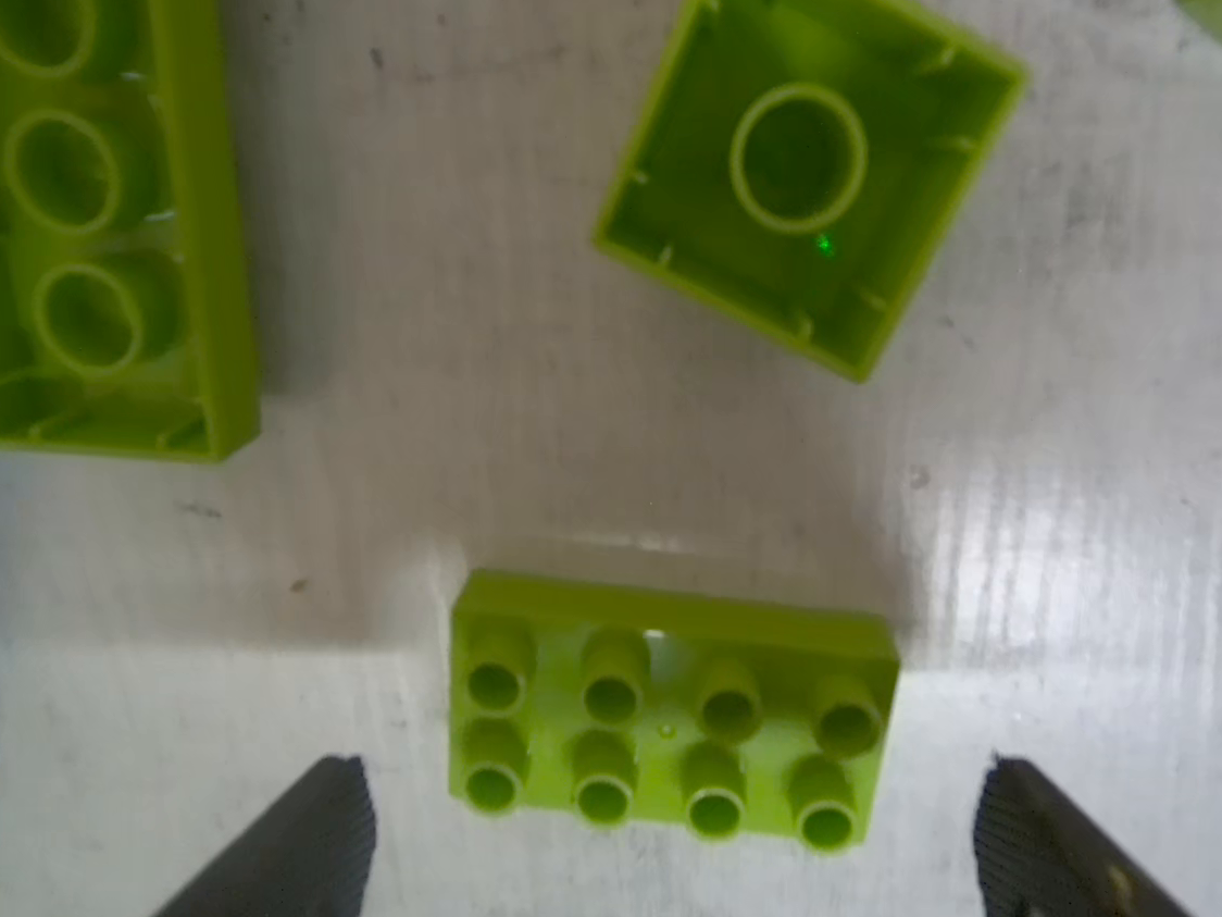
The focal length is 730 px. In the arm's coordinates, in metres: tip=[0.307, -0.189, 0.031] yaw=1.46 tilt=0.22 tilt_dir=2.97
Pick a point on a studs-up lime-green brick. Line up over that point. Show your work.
Studs-up lime-green brick: at (670, 710)
Spot straight below the gripper: (672, 750)
Error right in the image ≈ 0.000 m
Error up in the image ≈ 0.006 m
Image right, in the arm's axes = (cos(yaw), sin(yaw)) = (cos(1.46), sin(1.46)) = (0.111, 0.994)
Image up, in the arm's axes = (-sin(yaw), cos(yaw)) = (-0.994, 0.111)
Move = error right × image right + error up × image up = 0.000 × (0.111, 0.994) + 0.006 × (-0.994, 0.111) = (-0.006, 0.001) m
Goal = tip + move = (0.307, -0.189) + (-0.006, 0.001) = (0.301, -0.188) m
Distance to move = √((-0.006)² + 0.001²) = 0.006 m
Lined up to begin with (within 0.02 m)? 0.006 < 0.02, so yes
